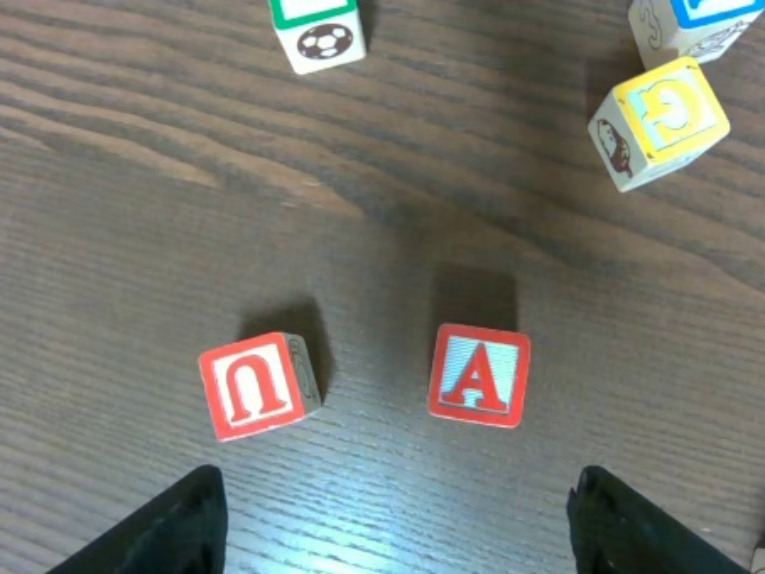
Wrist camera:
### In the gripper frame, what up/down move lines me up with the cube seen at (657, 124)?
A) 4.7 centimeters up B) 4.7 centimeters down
A

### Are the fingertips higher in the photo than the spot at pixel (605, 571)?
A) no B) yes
B

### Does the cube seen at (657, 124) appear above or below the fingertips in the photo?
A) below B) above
B

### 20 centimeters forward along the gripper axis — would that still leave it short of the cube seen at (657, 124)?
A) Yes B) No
B

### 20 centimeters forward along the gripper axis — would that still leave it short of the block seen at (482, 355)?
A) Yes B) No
B

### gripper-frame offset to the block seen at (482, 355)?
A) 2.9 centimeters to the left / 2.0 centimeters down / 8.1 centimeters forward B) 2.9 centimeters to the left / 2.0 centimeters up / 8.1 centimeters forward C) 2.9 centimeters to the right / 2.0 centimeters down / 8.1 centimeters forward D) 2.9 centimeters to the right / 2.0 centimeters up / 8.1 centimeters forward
C

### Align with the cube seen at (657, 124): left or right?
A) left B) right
B

